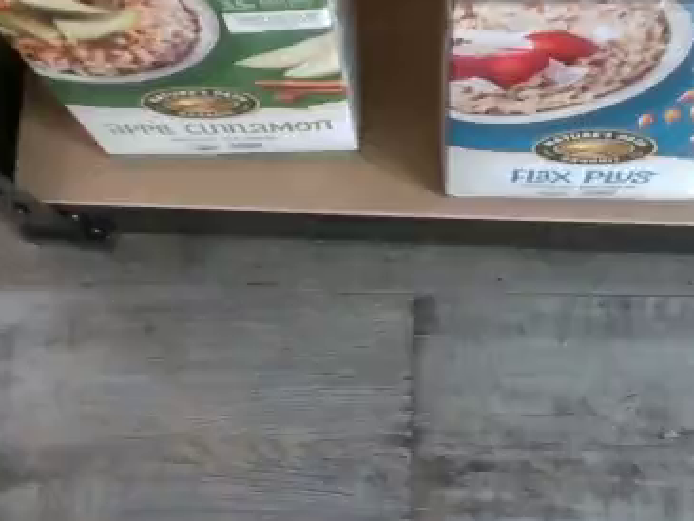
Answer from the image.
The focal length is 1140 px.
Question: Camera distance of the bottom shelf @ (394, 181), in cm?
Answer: 56 cm.

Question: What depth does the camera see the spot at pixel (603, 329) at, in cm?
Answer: 62 cm.

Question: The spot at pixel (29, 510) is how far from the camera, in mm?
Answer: 630 mm.

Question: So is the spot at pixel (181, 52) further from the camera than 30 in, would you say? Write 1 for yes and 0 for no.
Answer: 0

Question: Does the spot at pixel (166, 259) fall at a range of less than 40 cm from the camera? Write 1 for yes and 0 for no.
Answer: 0

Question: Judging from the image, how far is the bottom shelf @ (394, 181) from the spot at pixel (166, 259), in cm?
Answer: 16 cm.

